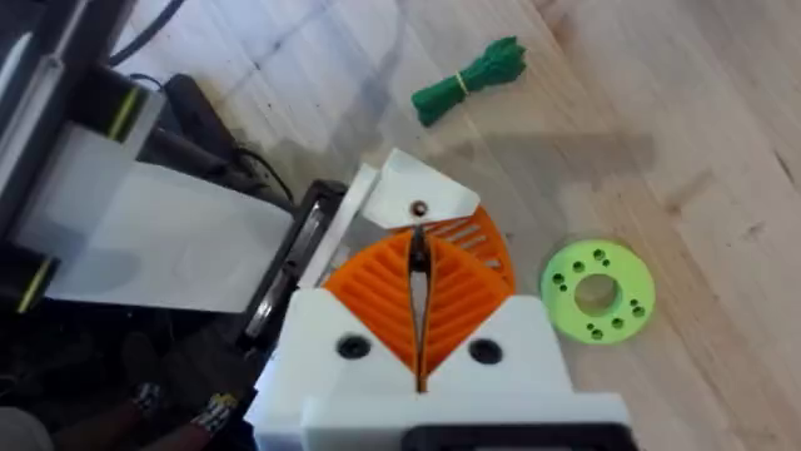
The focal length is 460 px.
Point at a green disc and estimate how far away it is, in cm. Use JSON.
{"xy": [591, 257], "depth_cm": 38.0}
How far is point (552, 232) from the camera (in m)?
0.399
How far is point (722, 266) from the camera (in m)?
0.378
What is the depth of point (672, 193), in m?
0.376
